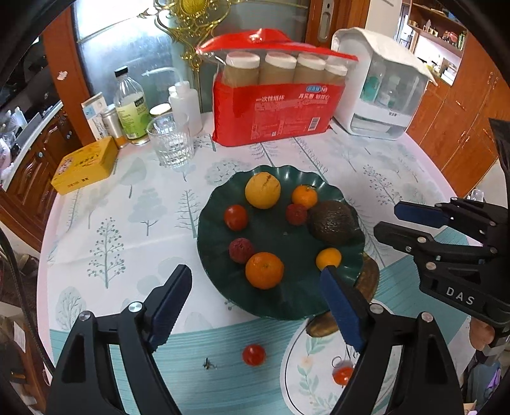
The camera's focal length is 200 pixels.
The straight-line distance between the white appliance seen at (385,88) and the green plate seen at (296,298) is five hundred eighteen millimetres.
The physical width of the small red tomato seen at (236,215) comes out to thirty-three millimetres.
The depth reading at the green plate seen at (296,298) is two hundred twenty-eight millimetres.
